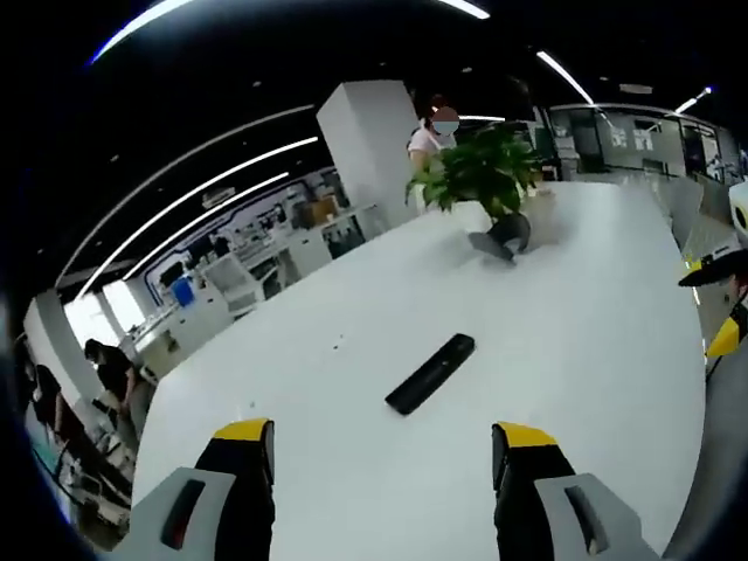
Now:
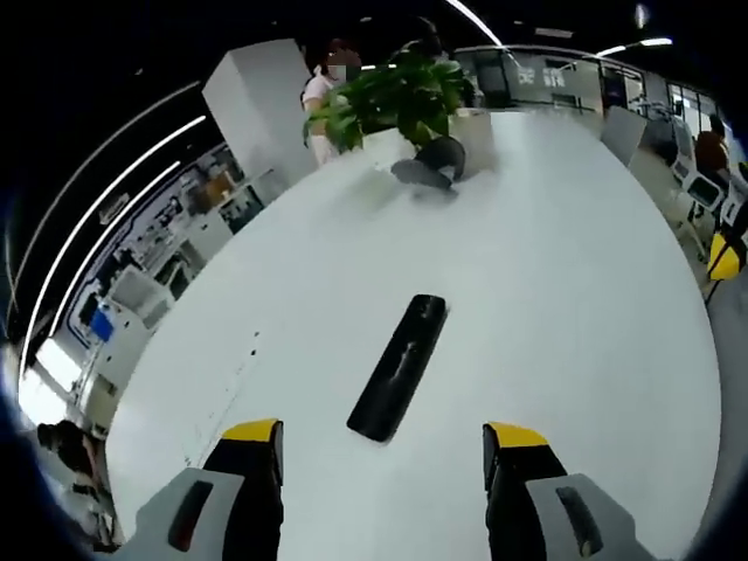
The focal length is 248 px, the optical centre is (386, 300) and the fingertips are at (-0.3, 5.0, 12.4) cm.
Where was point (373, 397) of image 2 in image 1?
[408, 387]
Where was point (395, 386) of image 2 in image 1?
[426, 384]
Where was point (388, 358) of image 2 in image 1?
[427, 367]
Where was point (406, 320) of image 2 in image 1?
[445, 347]
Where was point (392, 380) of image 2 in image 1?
[425, 380]
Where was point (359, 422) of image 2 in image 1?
[394, 400]
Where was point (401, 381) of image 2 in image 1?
[431, 382]
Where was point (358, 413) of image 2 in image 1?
[396, 394]
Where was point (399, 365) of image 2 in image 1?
[432, 372]
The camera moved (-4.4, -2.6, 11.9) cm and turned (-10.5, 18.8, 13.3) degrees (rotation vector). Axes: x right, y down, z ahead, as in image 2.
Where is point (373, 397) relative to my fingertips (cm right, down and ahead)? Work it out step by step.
Same point in image 1: (408, 387)
Lens distortion: small
With the camera's turn undone = (408, 387) rotated by (10.5, -18.8, -13.3) degrees = (341, 342)
Disparity in y = 342 - 397 = -55 px
Pixels from centre = 342 - 300 = 42 px
Depth = (focal length * move down - pixels from centre * move ahead) / disparity = (248 * (-2.6) - 42 * 11.9) / (-55) = (-644.8 - 499.8) / (-55) = -1144.6 / (-55) = 20.8 cm
Right of the camera ≈ -1.2 cm
Down from the camera ≈ 8.5 cm
Offset = (right, down, depth) - fingertips = (-1.2, 8.5, 20.8) - (-0.3, 5.0, 12.4) = (-0.9, 3.5, 8.4) cm
Would closing now pinch that exact spot? no
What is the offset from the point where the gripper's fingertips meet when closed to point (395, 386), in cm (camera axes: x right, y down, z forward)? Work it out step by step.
Same point in image 1: (426, 384)
Lens distortion: small
With the camera's turn undone = (426, 384) rotated by (10.5, -18.8, -13.3) degrees = (357, 334)
Disparity in y = 334 - 386 = -52 px
Pixels from centre = 334 - 300 = 34 px
Depth = (focal length * move down - pixels from centre * move ahead) / disparity = (248 * (-2.6) - 34 * 11.9) / (-52) = (-644.8 - 404.6) / (-52) = -1049.4 / (-52) = 20.2 cm
Right of the camera ≈ 0.8 cm
Down from the camera ≈ 7.3 cm
Offset = (right, down, depth) - fingertips = (0.8, 7.3, 20.2) - (-0.3, 5.0, 12.4) = (1.1, 2.3, 7.8) cm
Would closing now pinch that exact spot? no
